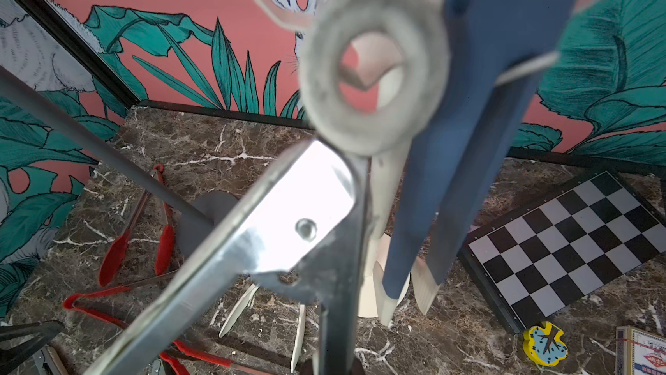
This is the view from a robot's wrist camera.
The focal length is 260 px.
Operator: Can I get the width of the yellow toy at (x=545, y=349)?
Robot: 5.3 cm
